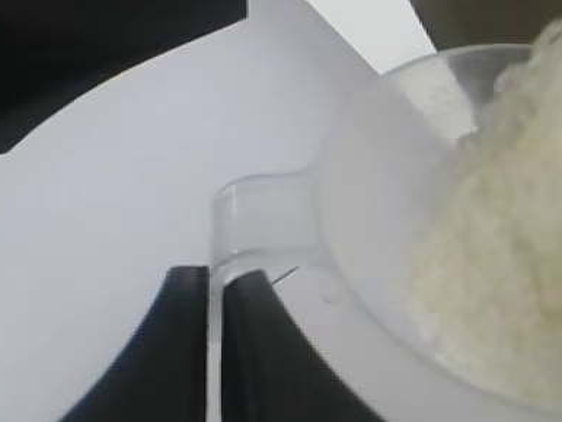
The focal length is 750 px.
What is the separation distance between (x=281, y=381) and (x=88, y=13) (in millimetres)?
95

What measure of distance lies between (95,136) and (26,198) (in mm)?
72

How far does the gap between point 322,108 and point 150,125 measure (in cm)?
13.6

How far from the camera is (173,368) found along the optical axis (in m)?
0.090

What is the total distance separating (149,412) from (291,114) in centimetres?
51.0

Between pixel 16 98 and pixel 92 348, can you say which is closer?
pixel 16 98

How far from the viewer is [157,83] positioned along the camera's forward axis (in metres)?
0.605

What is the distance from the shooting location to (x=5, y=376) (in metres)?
0.520

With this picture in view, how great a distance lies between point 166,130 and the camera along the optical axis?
23.14 inches

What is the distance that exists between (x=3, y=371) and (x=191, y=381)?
478mm

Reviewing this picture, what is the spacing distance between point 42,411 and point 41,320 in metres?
0.060

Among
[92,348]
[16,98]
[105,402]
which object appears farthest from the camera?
[92,348]

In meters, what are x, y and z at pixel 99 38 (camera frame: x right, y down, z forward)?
(-0.039, -0.037, 0.157)

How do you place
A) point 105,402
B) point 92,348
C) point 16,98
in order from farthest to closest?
point 92,348
point 16,98
point 105,402

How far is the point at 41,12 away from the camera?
5.77 inches

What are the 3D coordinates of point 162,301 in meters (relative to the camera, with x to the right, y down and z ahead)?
(-0.017, 0.013, 0.106)

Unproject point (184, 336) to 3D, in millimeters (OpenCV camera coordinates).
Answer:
(-12, 16, 97)

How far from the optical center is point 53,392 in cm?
51.2

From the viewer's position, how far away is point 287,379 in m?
0.088

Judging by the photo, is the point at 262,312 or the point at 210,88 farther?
the point at 210,88

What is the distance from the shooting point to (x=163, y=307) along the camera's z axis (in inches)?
4.10

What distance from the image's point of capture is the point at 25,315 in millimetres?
534
